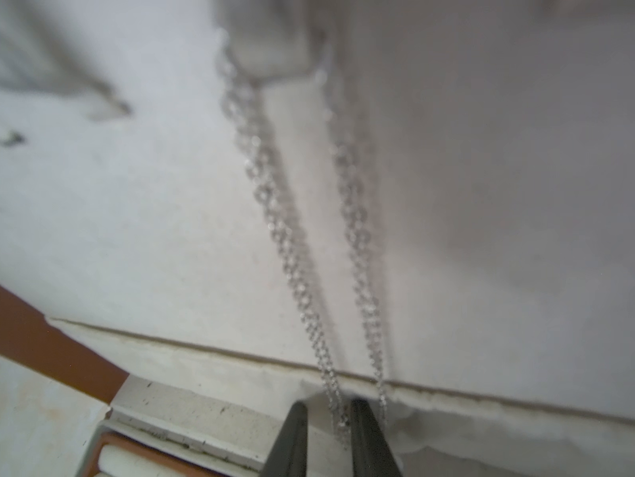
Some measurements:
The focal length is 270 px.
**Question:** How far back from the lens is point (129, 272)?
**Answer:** Somewhere near 7.2cm.

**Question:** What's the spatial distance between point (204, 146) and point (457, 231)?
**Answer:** Best guess: 4.0cm.

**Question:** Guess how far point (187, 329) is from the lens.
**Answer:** 8.7cm from the camera.

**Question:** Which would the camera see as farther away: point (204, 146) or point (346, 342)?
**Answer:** Point (346, 342) sits farther back.

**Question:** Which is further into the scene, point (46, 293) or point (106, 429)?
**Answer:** Probably point (106, 429).

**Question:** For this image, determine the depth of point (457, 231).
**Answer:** Close to 3.8cm.

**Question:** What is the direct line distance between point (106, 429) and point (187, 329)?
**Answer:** About 11.0cm apart.

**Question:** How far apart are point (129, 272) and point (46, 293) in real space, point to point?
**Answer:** I'd say 6.4cm.

